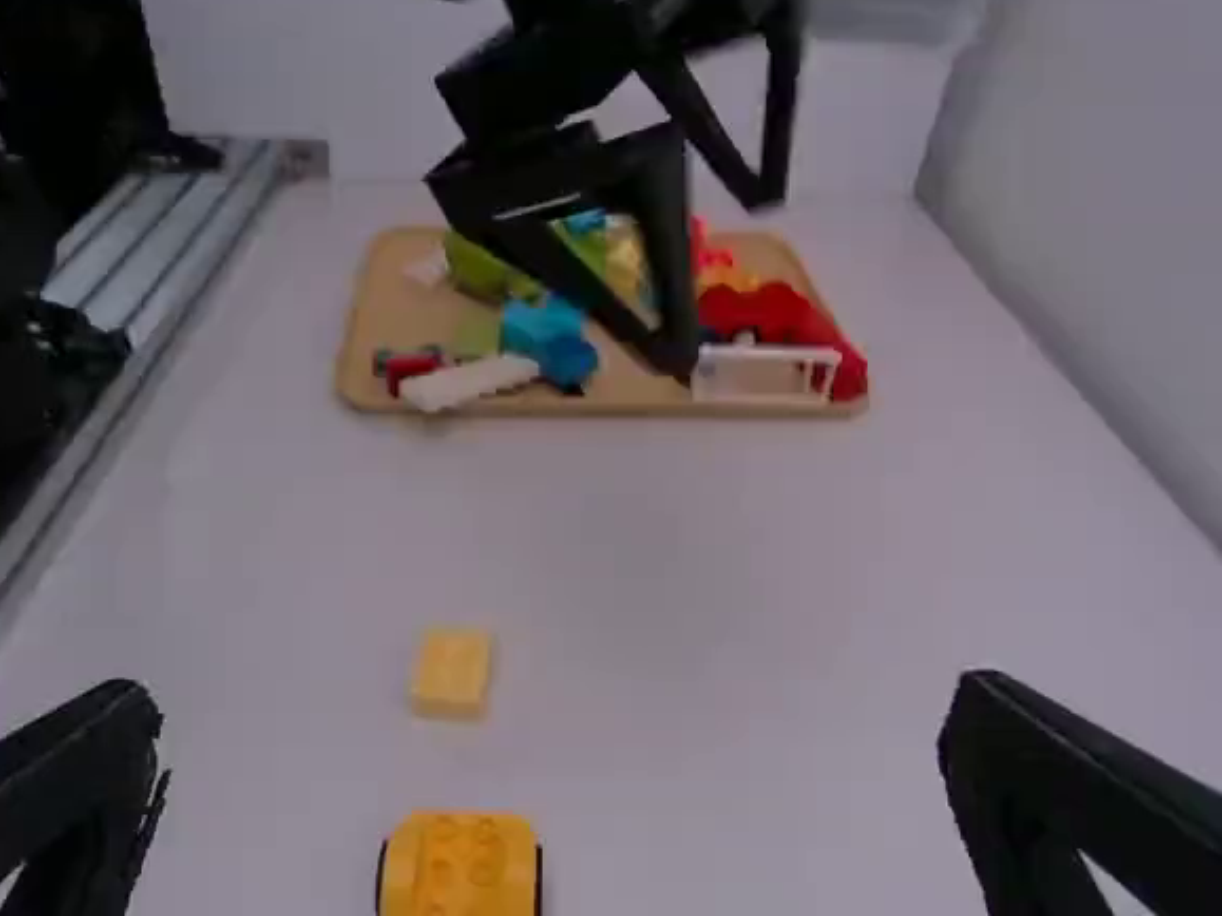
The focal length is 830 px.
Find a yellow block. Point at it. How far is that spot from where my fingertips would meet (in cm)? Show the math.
Where the fingertips would meet: pixel (555, 722), depth: about 9.5 cm
Yellow block: pixel (450, 682), depth: about 37.8 cm
Forward = object depth - fingertip depth = 37.8 - 9.5 = 28.3 cm
Right of the fingertips: about -4.6 cm
Down from the fingertips: about 8.5 cm
Distance = sqrt(forward^2 + right^2 + down^2) = sqrt(28.3^2 + (-4.6)^2 + 8.5^2) = 29.9 cm
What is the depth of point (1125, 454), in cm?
55.9
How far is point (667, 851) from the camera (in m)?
0.34
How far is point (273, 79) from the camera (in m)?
0.81
